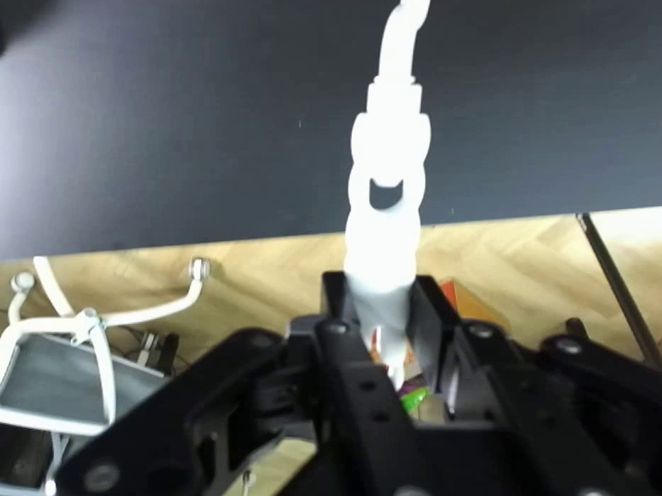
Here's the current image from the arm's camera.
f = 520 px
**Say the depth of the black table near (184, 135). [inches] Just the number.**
17.4

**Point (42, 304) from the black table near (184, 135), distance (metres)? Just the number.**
1.554

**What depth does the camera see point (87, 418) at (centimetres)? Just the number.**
117.8

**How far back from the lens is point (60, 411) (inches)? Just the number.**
47.0

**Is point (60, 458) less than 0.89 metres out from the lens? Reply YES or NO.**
NO.

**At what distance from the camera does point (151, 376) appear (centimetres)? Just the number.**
128.8

